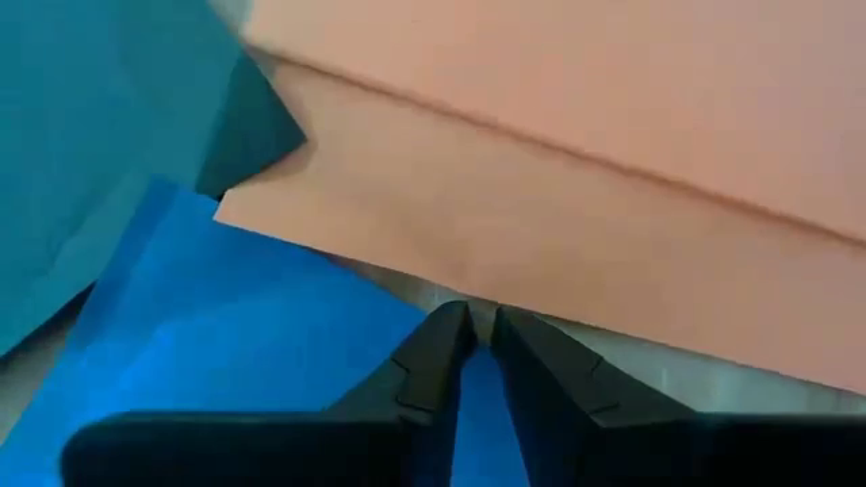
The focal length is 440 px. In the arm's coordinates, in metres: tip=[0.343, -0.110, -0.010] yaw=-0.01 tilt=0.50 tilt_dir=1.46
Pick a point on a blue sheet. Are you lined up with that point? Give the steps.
Blue sheet: at (140, 99)
Going straight down, the gripper lands at: (476, 324)
Offset right in the image ≈ -0.085 m
Offset up in the image ≈ 0.057 m
Image right, in the arm's axes = (cos(yaw), sin(yaw)) = (cos(-0.01), sin(-0.01)) = (1.000, -0.010)
Image up, in the arm's axes = (-sin(yaw), cos(yaw)) = (0.010, 1.000)
Move = offset right * image right + offset up * image up = -0.085 * (1.000, -0.010) + 0.057 * (0.010, 1.000) = (-0.084, 0.058) m
New position = tip + move = (0.343, -0.110) + (-0.084, 0.058) = (0.259, -0.052) m
Distance to move = sqrt((-0.084)^2 + 0.058^2) = 0.102 m
Lined up (within 0.02 m)? 0.102 >= 0.02, so no
